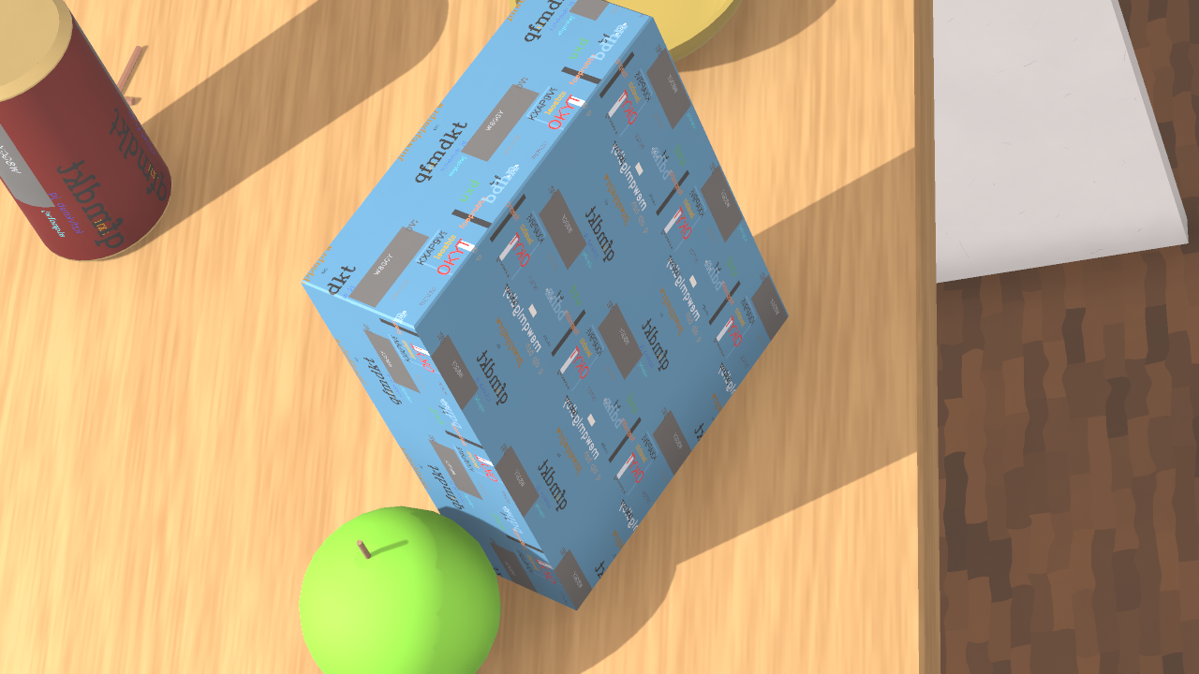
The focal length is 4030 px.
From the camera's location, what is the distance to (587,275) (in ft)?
5.09

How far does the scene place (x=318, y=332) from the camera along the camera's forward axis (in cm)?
175.5

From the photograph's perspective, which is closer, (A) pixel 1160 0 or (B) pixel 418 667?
(B) pixel 418 667

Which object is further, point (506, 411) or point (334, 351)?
point (334, 351)

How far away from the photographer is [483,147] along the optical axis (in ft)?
4.98

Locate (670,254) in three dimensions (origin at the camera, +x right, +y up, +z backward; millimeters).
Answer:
(28, 33, -1593)

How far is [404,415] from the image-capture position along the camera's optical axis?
1.56 metres

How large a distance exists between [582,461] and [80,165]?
0.31m

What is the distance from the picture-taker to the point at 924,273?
5.510 ft

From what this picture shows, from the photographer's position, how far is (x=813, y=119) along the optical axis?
174.0 cm

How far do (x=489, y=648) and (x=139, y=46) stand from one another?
43.1 centimetres

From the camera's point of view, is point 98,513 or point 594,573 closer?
point 594,573

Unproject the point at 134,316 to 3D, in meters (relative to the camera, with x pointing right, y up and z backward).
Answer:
(-0.207, 0.009, -1.795)

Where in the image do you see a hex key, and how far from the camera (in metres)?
[128,72], 1.885 metres

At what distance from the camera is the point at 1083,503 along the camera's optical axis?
2.38 metres

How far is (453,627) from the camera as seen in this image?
61.88 inches

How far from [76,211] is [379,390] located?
0.29 meters

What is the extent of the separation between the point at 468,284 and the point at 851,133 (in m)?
0.29
